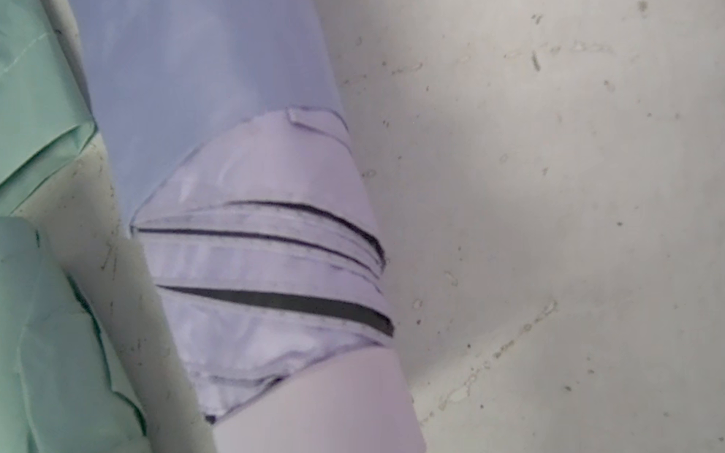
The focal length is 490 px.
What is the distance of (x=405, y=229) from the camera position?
146 mm

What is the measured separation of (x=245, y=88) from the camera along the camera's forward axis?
0.10 metres

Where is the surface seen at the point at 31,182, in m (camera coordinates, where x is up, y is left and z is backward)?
(0.014, 0.121, -0.198)

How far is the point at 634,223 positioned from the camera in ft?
0.41

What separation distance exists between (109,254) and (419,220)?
11.2cm

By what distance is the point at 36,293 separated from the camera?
0.487 ft

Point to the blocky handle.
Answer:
(314, 445)

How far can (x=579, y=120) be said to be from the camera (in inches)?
5.28

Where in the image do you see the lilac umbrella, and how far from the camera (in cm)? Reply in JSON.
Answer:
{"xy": [279, 279], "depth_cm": 9.2}

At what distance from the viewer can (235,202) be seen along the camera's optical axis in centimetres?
9.8

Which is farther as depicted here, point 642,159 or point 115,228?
point 115,228

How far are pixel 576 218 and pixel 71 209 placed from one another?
174mm

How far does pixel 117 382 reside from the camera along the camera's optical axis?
14.9cm

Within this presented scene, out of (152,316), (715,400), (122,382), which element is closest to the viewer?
(715,400)

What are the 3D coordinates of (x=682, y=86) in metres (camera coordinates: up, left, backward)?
(0.034, -0.084, -0.126)

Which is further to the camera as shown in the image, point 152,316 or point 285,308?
point 152,316

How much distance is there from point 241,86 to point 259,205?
0.078ft

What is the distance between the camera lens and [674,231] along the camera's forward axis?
0.12m

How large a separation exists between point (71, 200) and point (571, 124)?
174mm
